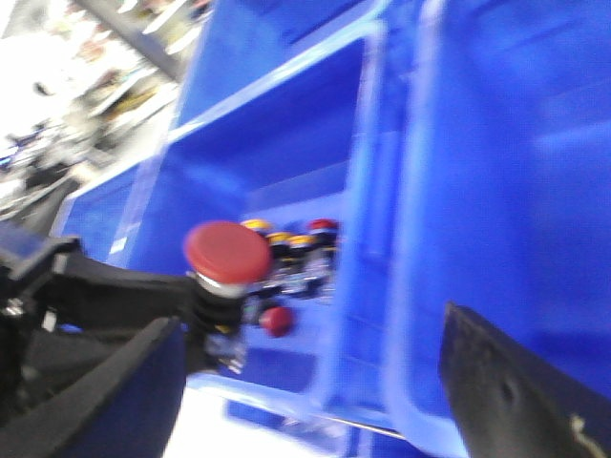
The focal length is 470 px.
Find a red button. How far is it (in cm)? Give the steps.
Pixel: (223, 250)
Opposite edges: (185, 252), (268, 252)
Apparent size = 268 - 185 = 83 px
Physical size ≈ 3.7 cm
Depth = focal length × physical size / apparent size = 470 × 3.7 / 83 = 21.0 cm
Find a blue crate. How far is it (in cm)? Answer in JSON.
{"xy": [503, 231], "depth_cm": 35.7}
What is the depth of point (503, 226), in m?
0.36
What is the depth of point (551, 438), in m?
0.07
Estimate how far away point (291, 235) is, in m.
0.64
